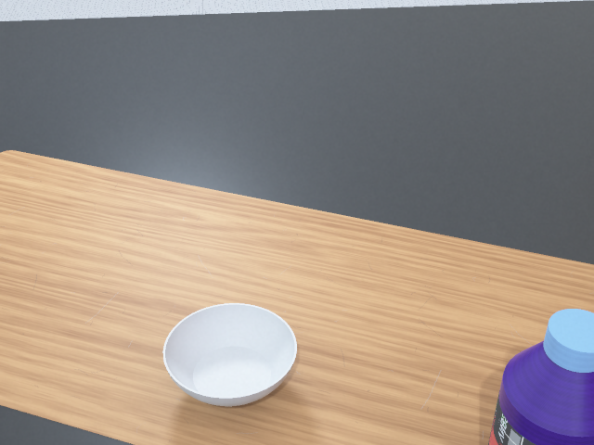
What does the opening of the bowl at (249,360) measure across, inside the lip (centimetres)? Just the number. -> 8.1
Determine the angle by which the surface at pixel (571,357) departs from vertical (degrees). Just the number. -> 0
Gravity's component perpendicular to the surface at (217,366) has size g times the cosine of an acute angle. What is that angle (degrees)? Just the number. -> 0
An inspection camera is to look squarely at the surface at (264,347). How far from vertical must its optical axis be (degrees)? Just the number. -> 45
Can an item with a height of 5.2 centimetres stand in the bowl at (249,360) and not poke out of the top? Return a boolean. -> false
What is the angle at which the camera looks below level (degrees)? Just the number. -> 36
